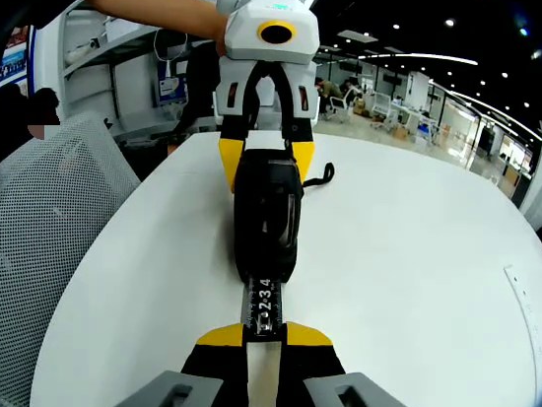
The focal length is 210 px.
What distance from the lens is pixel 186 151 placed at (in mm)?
389

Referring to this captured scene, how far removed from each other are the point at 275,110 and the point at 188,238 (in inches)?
37.82

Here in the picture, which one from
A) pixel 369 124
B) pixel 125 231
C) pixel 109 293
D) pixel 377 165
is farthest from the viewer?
pixel 369 124

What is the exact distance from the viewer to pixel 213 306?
13.4 cm

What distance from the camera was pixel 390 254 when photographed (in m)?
0.181

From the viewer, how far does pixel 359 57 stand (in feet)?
13.533

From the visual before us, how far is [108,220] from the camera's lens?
229 millimetres

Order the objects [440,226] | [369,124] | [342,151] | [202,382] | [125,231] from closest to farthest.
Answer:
[202,382]
[125,231]
[440,226]
[342,151]
[369,124]

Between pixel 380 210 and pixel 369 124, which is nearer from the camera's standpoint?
pixel 380 210

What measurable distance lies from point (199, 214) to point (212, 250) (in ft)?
0.195

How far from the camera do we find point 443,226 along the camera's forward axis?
224mm

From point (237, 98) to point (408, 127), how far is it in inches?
180.84

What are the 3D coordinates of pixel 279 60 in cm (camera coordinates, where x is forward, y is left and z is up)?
(15.3, -0.8, 12.6)

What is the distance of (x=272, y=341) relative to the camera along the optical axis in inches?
4.30

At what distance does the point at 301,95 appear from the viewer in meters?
0.168

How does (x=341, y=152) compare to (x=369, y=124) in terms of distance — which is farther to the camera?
(x=369, y=124)

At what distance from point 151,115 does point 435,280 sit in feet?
5.688

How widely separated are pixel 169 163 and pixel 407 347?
1.370ft

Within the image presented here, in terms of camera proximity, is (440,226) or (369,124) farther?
(369,124)

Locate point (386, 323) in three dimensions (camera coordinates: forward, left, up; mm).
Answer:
(122, -90, -89)

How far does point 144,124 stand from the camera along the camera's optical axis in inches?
41.56

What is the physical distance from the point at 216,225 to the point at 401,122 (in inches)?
181.52

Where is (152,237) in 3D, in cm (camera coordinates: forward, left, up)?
(18.8, 12.2, -3.4)
